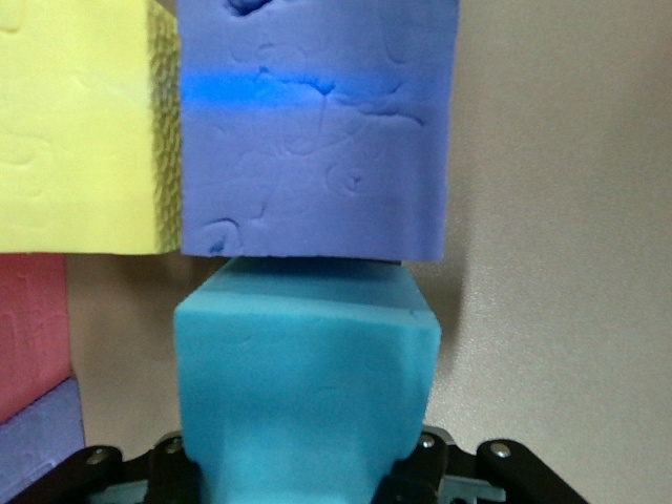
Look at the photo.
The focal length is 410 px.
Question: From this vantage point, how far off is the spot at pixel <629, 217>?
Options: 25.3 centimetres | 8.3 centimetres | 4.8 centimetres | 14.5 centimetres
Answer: 14.5 centimetres

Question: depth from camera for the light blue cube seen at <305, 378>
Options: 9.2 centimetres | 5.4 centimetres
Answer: 9.2 centimetres

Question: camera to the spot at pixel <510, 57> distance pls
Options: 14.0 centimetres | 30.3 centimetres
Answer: 14.0 centimetres

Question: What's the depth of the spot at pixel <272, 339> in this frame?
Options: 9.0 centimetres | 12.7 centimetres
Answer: 9.0 centimetres

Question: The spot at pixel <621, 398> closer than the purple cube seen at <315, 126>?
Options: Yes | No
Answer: No

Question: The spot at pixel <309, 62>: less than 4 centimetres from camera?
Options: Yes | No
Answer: No

